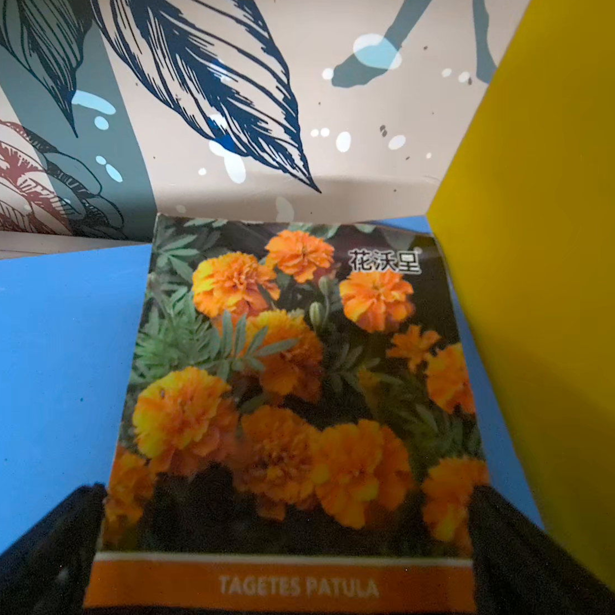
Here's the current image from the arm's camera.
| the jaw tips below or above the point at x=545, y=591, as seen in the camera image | Above. |
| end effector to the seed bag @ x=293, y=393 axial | 3cm. |
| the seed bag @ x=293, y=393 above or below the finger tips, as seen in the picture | Above. |
